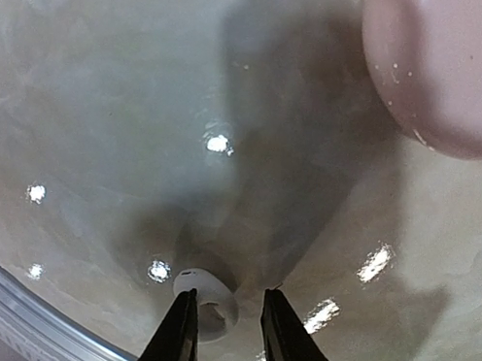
Q1. How far above or below the gripper's pointing line is the pale pink pebble-shaped case @ (450, 26) in the wrist camera image?
Options: 0.085 m up | 0.085 m down
A1. 0.085 m up

Q2. How far into the scene is the pale pink pebble-shaped case @ (450, 26), counting from the camera?
Options: 0.024 m | 0.044 m
A2. 0.044 m

Q3. left/right distance from the fingertips to the pale pink pebble-shaped case @ (450, 26)
Options: 0.035 m left | 0.035 m right
A3. 0.035 m right

